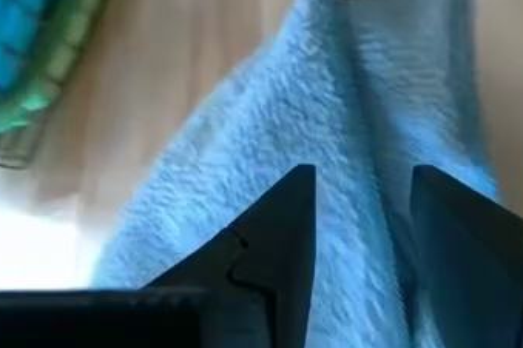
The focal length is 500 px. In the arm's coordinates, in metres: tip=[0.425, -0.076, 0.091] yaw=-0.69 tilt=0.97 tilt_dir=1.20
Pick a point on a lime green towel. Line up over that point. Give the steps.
Lime green towel: pixel (62, 60)
Spot straight below the gripper: (383, 201)
Error right in the picture: about -0.254 m
Error up in the picture: about 0.170 m
Picture right, in the arm's axes = (cos(yaw), sin(yaw)) = (cos(-0.69), sin(-0.69)) = (0.771, -0.637)
Picture up, in the arm's axes = (-sin(yaw), cos(yaw)) = (0.637, 0.771)
Move = error right * picture right + error up * picture up = -0.254 * (0.771, -0.637) + 0.170 * (0.637, 0.771) = (-0.088, 0.293) m
Target = tip + move = (0.425, -0.076) + (-0.088, 0.293) = (0.337, 0.217) m
Length of the move = sqrt((-0.088)^2 + 0.293^2) = 0.306 m
Lined up to begin with (within 0.02 m)? 0.306 >= 0.02, so no
